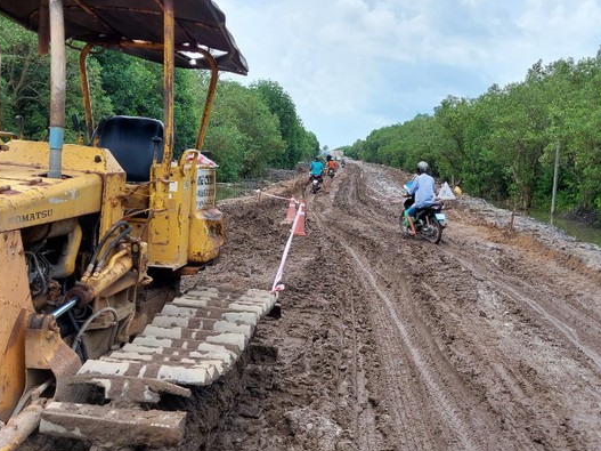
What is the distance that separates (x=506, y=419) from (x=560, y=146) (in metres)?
26.3

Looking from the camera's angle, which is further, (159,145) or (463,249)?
(463,249)

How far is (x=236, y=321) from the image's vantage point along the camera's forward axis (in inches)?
183

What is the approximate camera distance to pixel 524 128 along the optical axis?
111 ft

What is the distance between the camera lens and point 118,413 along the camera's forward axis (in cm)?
308

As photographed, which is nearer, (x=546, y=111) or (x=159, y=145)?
(x=159, y=145)

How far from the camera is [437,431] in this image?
4.60 meters

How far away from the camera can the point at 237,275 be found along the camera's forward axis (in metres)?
9.89

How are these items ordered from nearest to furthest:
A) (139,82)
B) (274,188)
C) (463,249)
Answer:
(463,249) < (139,82) < (274,188)

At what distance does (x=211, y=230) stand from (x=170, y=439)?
260 centimetres

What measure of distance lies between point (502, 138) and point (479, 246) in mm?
22476

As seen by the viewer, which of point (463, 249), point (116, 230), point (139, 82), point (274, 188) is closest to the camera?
point (116, 230)

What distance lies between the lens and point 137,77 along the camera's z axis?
77.4 feet

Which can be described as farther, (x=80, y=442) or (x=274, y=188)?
(x=274, y=188)

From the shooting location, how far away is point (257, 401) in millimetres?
4976

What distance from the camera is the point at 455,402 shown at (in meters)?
5.13

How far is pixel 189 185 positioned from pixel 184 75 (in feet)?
92.7

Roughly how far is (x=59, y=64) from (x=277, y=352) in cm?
322

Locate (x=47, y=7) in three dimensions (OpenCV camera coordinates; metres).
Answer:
(-1.65, -1.44, 4.52)

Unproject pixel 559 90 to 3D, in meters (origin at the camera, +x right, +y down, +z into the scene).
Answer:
(15.08, -7.86, 37.06)

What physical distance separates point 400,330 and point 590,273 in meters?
4.87

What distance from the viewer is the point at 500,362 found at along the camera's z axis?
19.8 ft

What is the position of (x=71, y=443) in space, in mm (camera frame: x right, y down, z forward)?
(-1114, 1067, 3369)
